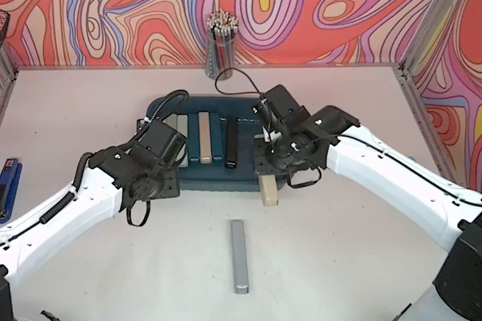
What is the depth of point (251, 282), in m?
0.843
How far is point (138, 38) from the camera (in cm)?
118.6
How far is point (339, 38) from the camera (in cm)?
119.6
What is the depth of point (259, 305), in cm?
82.5
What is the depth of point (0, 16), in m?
0.868
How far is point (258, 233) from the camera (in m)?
0.903
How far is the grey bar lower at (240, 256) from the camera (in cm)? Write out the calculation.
Edge pixels: (238, 220), (241, 293)
Physical span ~ 14.1 cm
Apparent span = sqrt((241 - 238)**2 + (293 - 220)**2) = 73 px
Focal length ~ 420 px
Distance from the camera = focal length * physical span / apparent span = 420 * 14.1 / 73 = 81.1 cm
